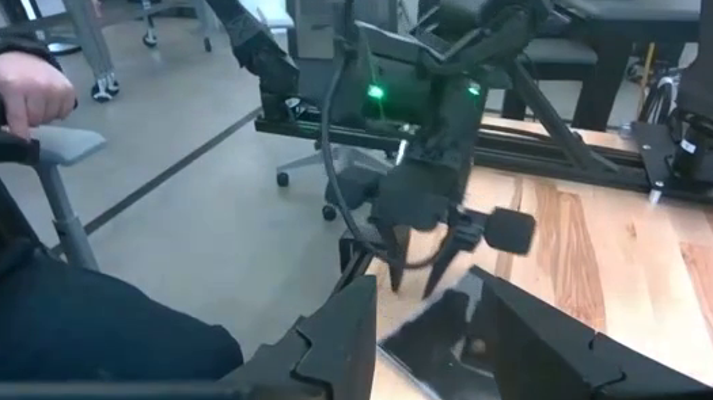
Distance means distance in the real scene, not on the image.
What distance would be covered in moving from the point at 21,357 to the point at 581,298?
2.189 feet

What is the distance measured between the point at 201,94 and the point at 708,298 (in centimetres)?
360.2

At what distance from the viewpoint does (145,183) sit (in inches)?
95.78

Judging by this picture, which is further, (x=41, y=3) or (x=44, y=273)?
(x=41, y=3)

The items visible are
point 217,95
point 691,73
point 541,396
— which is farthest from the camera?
point 217,95

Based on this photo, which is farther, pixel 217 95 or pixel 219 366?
pixel 217 95

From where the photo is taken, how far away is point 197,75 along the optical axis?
391.0 centimetres

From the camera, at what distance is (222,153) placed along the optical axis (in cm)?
270.2

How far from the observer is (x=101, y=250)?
6.478 feet

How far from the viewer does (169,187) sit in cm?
238.8

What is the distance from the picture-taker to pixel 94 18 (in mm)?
3380

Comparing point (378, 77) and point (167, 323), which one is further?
point (167, 323)

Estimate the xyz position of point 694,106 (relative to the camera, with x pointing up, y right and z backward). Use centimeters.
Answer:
(11.3, 40.5, -50.4)

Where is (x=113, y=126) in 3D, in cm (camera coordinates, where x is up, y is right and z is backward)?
(48.0, -159.3, -305.2)

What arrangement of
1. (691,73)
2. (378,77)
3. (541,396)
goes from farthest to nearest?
(691,73) → (378,77) → (541,396)

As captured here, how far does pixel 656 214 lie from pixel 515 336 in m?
0.561

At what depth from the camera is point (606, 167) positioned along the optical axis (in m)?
0.588

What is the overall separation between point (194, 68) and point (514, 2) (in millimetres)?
4156

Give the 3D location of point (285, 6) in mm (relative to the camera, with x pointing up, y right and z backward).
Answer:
(845, -303, -1991)

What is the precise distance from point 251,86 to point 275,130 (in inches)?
122.49

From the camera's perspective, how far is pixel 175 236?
2035 mm

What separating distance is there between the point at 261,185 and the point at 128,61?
8.908 feet

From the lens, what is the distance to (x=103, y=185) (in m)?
2.431
